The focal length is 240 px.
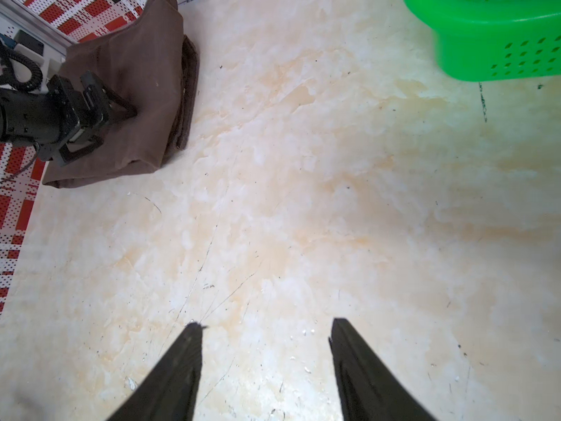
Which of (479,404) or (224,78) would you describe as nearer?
(479,404)

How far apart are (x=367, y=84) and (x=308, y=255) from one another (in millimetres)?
179

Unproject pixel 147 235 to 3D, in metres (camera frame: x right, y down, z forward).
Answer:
(-0.194, 0.034, 0.328)

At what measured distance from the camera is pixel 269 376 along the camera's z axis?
9.02 inches

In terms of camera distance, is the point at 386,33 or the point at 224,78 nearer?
the point at 386,33

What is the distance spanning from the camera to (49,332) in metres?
0.368

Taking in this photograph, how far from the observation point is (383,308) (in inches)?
8.22

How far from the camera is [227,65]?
1.128 feet

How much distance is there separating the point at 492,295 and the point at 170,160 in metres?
0.380

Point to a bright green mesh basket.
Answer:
(526, 54)

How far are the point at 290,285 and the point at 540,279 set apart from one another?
18.4 cm

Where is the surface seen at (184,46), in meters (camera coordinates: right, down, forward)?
(-0.158, -0.250, 0.371)

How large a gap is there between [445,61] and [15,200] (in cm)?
82.1

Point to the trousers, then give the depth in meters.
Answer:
(144, 91), 0.349 meters

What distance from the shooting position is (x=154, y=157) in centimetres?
31.9

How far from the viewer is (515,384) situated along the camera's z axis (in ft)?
0.567

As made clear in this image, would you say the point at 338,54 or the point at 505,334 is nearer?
the point at 505,334

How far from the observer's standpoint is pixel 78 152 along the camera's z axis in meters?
0.340

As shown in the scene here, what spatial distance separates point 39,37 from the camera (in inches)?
20.02
